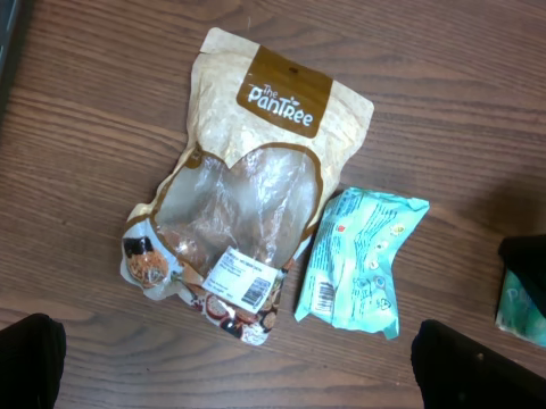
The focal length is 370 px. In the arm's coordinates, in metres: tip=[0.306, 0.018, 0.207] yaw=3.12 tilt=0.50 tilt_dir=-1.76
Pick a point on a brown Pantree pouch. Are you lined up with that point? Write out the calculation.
Brown Pantree pouch: at (215, 239)
Going straight down, the gripper lands at: (210, 259)
Offset right in the picture: about 0.003 m
Offset up in the picture: about 0.015 m
Picture right, in the arm's axes = (cos(yaw), sin(yaw)) = (cos(3.12), sin(3.12)) = (-1.000, 0.022)
Picture up, in the arm's axes = (-sin(yaw), cos(yaw)) = (-0.022, -1.000)
Move = offset right * picture right + offset up * picture up = 0.003 * (-1.000, 0.022) + 0.015 * (-0.022, -1.000) = (-0.003, -0.015) m
New position = tip + move = (0.306, 0.018) + (-0.003, -0.015) = (0.303, 0.003) m
Distance to move = sqrt((-0.003)^2 + (-0.015)^2) = 0.015 m
Lined up (within 0.02 m)? 0.015 < 0.02, so yes
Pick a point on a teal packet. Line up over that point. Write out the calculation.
Teal packet: at (372, 217)
Going straight down, the gripper lands at: (210, 259)
Offset right in the picture: about 0.123 m
Offset up in the picture: about 0.033 m
Picture right, in the arm's axes = (cos(yaw), sin(yaw)) = (cos(3.12), sin(3.12)) = (-1.000, 0.022)
Picture up, in the arm's axes = (-sin(yaw), cos(yaw)) = (-0.022, -1.000)
Move = offset right * picture right + offset up * picture up = 0.123 * (-1.000, 0.022) + 0.033 * (-0.022, -1.000) = (-0.124, -0.030) m
New position = tip + move = (0.306, 0.018) + (-0.124, -0.030) = (0.182, -0.012) m
Distance to move = sqrt((-0.124)^2 + (-0.030)^2) = 0.128 m
Lined up before the move (within 0.02 m)? 0.128 >= 0.02, so no
